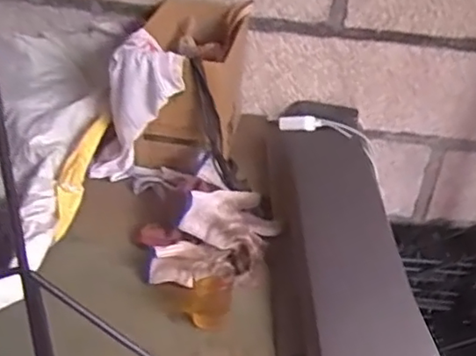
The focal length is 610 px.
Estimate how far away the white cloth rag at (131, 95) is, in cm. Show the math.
Edge pixels: (171, 51), (90, 178)
Physical size ≈ 27.5 cm
Size in pixels = √((171 - 90)² + (178 - 51)²) = 151 px
Distance = focal length · physical size / size in pixels = 610 · 27.5 / 151 = 111.1 cm
